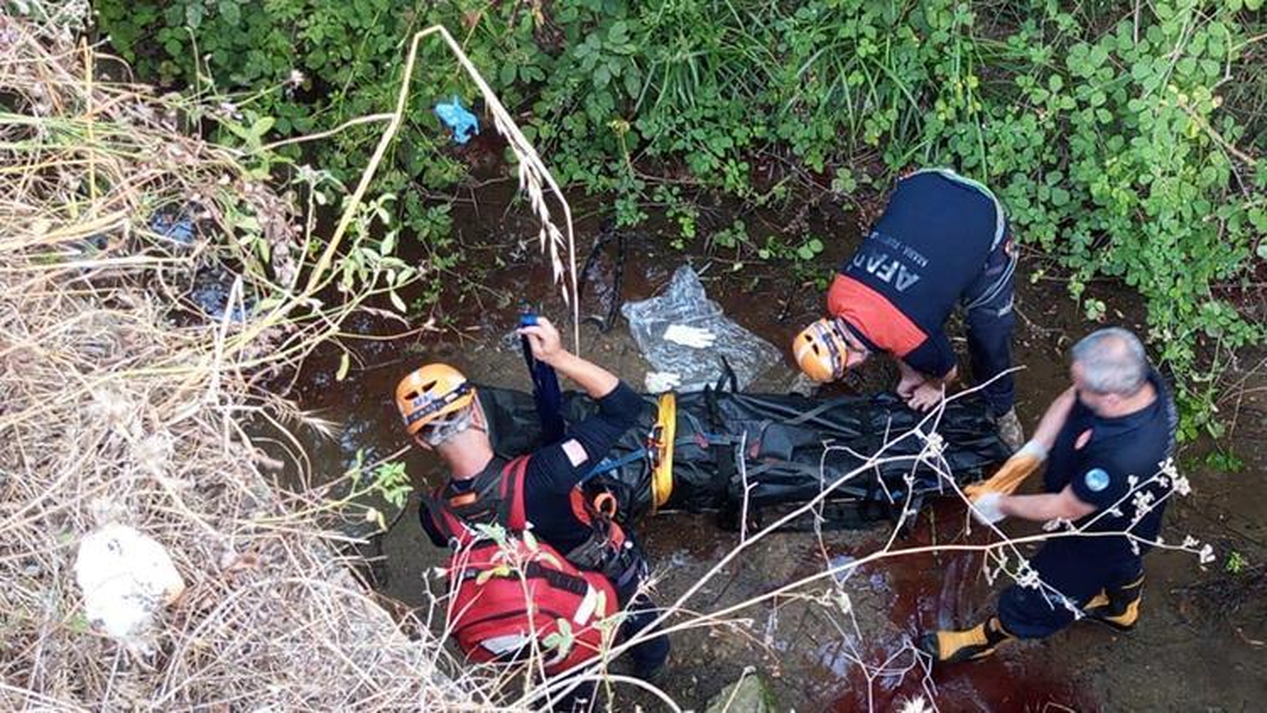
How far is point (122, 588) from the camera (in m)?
1.973
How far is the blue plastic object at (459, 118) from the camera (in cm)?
451.2
